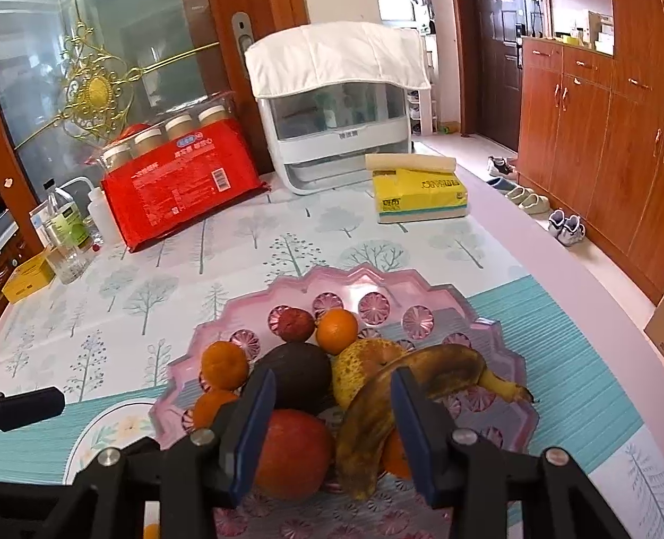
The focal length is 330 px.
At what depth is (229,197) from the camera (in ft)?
1.89

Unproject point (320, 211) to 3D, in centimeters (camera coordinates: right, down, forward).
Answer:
(-1.8, -9.4, 52.7)

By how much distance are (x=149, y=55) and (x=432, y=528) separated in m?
0.86

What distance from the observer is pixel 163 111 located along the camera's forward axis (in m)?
0.60

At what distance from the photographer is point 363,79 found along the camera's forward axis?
1.437ft

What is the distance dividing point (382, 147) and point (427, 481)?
558 mm

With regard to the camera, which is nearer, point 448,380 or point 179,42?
point 448,380

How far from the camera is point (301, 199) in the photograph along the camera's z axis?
57.3cm

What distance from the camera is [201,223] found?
1.882 ft

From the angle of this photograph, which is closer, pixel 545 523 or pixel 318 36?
pixel 545 523

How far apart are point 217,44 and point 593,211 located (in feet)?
6.19

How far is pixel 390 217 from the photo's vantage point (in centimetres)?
46.3

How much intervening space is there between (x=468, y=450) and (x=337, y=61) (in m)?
0.51

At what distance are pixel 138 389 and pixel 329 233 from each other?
333 mm

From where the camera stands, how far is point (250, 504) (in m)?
0.18

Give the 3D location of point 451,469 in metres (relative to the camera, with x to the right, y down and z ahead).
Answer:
(0.030, 0.050, 0.066)

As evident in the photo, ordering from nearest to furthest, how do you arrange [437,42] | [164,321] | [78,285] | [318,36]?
[164,321]
[318,36]
[78,285]
[437,42]

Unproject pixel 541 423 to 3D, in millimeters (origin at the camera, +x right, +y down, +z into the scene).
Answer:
(180, 129, 213)

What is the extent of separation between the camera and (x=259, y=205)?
0.58 metres

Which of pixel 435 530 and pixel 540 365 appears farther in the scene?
pixel 540 365

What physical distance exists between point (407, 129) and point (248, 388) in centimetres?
55.3

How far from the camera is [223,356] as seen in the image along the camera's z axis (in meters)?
0.23

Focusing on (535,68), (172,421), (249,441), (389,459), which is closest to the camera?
(249,441)
